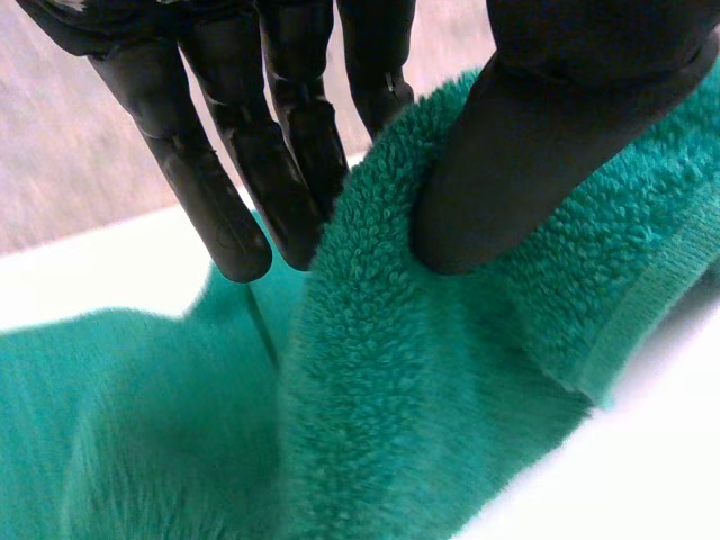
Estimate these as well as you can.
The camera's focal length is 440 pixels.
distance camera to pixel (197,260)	43.8 cm.
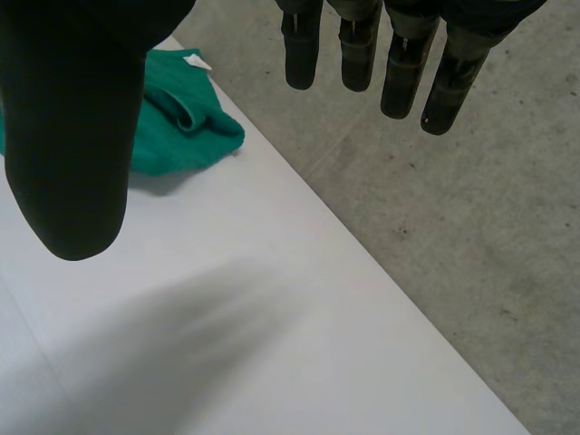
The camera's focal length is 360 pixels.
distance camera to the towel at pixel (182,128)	48.6 cm.
